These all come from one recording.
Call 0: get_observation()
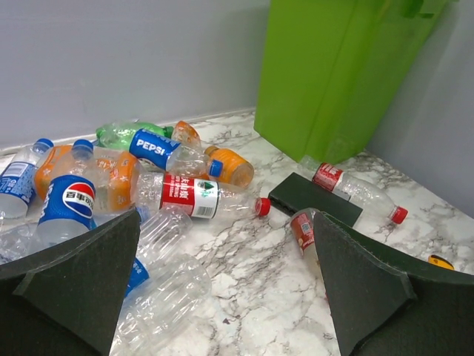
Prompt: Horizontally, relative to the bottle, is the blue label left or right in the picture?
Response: left

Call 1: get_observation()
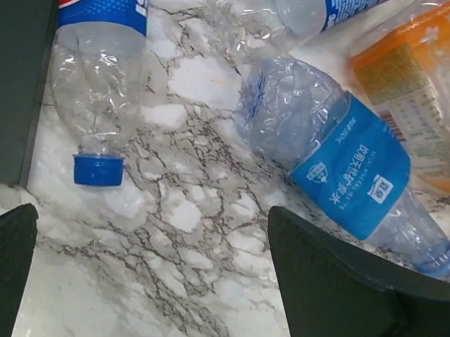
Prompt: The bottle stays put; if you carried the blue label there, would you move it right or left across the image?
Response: left

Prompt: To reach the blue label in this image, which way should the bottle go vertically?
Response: down

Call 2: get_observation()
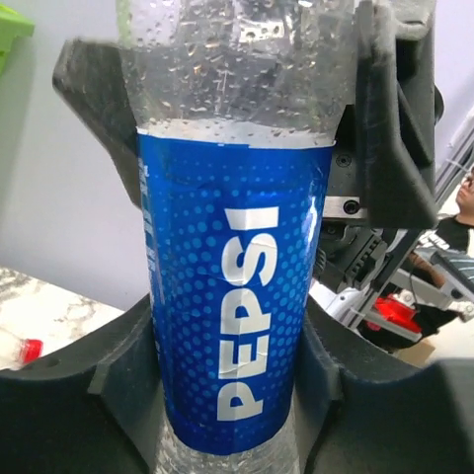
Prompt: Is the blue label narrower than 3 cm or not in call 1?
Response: No.

